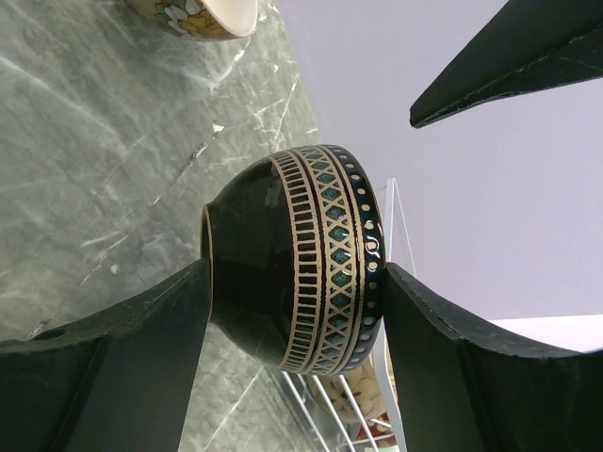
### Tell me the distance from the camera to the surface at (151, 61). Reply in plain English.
The depth is 25.3 cm.

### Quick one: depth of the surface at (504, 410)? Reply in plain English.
5.6 cm or so.

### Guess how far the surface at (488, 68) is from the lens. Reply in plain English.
Approximately 12.6 cm.

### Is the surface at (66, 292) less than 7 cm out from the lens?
no

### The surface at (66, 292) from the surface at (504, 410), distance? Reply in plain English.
About 18.7 cm, straight-line.

